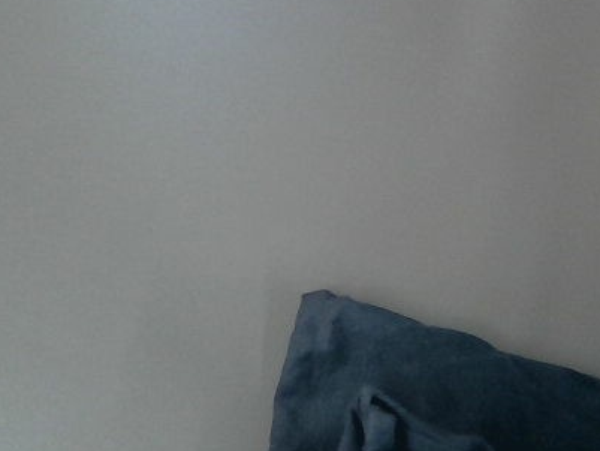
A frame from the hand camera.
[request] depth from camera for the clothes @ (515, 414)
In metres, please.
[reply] Approximately 0.274 m.
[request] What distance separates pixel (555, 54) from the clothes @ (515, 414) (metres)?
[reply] Approximately 0.171 m.
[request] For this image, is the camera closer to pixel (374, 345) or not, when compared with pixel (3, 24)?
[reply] Yes.
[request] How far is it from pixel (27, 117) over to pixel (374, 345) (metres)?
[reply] Approximately 0.193 m.
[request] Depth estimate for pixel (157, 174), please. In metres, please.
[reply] Approximately 0.325 m.
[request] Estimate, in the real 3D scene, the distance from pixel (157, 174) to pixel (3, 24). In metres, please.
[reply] Approximately 0.109 m.
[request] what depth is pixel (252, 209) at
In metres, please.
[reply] Approximately 0.316 m.
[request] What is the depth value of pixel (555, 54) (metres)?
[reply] Approximately 0.334 m.
